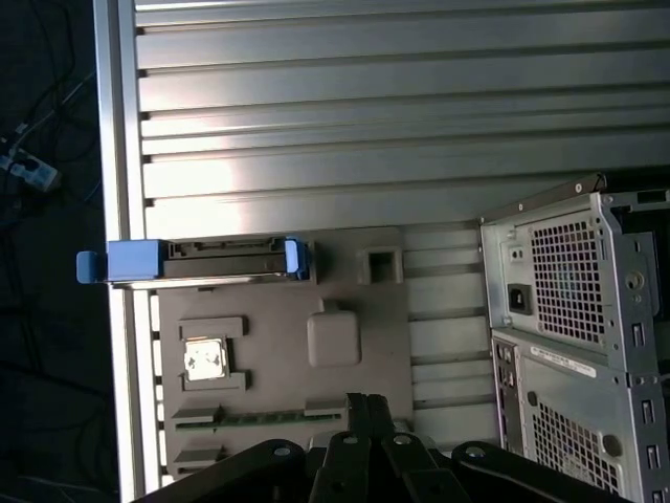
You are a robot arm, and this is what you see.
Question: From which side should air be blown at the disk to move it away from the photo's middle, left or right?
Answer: right

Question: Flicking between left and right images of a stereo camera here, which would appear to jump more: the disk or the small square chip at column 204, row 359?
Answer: the disk

